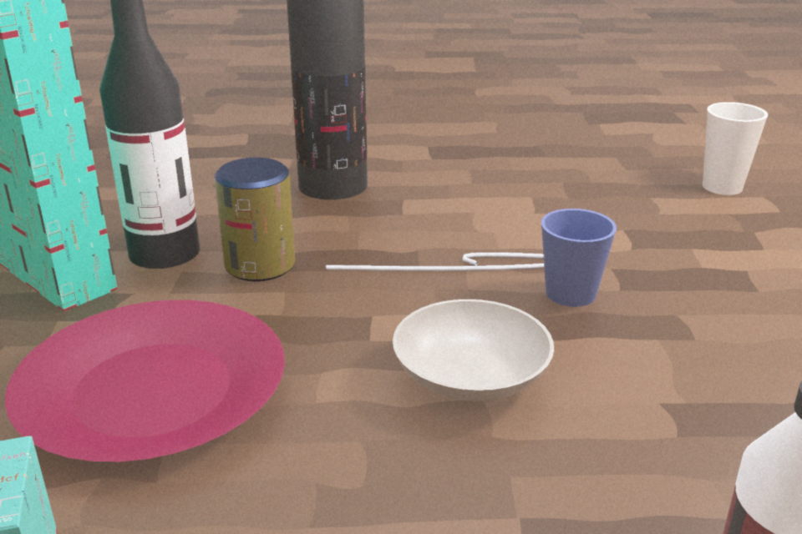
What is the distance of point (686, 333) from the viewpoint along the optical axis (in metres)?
0.804

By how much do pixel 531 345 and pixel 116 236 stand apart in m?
0.498

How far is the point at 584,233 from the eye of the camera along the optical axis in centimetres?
86.2

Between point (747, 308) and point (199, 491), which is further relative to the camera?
point (747, 308)

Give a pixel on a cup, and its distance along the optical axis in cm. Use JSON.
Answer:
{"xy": [573, 257], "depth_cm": 80.9}

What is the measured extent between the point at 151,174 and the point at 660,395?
52.3 cm

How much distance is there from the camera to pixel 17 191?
0.805 m

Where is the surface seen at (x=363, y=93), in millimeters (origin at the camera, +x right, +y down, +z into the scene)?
(-44, -207, 1027)

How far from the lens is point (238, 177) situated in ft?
2.773

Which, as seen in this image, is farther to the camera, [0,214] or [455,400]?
[0,214]

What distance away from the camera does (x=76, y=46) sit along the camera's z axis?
1.680 meters

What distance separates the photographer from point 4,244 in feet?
2.901

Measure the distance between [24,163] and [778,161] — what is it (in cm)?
93.6

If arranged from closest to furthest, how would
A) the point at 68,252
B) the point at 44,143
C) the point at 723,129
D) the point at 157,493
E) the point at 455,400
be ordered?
1. the point at 157,493
2. the point at 455,400
3. the point at 44,143
4. the point at 68,252
5. the point at 723,129

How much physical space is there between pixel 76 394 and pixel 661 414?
0.480 m

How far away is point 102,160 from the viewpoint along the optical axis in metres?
1.171

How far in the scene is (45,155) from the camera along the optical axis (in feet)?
2.519

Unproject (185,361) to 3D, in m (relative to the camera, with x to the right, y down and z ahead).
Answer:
(-0.189, 0.083, 0.757)
